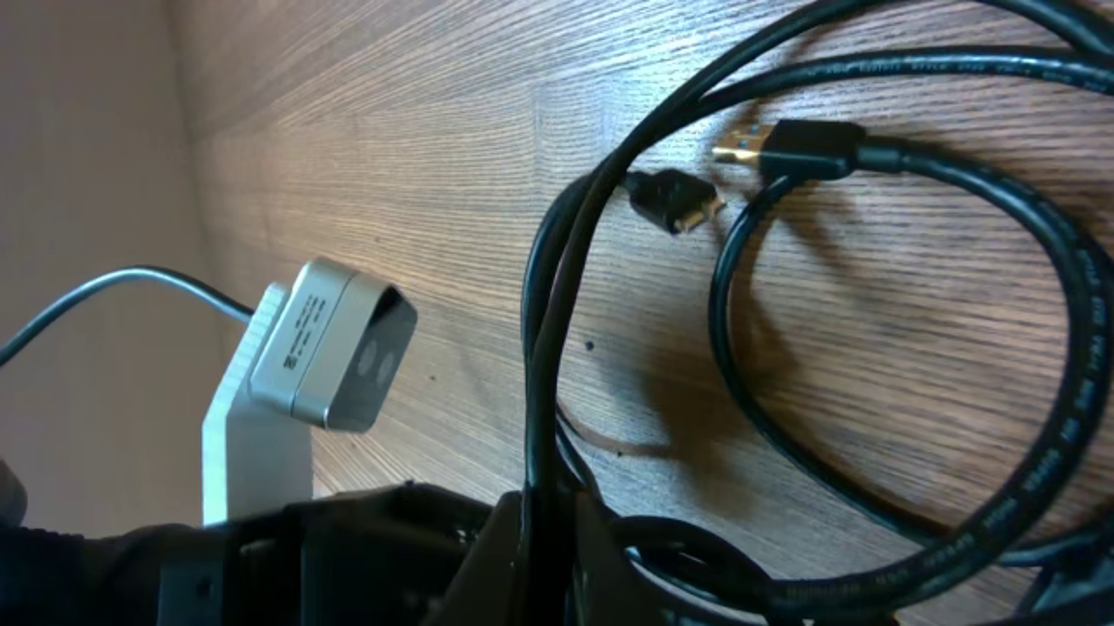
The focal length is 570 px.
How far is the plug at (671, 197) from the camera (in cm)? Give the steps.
True span ≈ 1.8 cm
Endpoints: (659, 227), (683, 172)
Apparent span = sqrt((683 - 659)^2 + (227 - 172)^2) = 60 px
Depth = focal length * true span / apparent span = 570 * 1.8 / 60 = 17.1 cm
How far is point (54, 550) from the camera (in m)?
0.143
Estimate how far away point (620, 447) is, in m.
0.221
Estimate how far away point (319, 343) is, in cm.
14.9
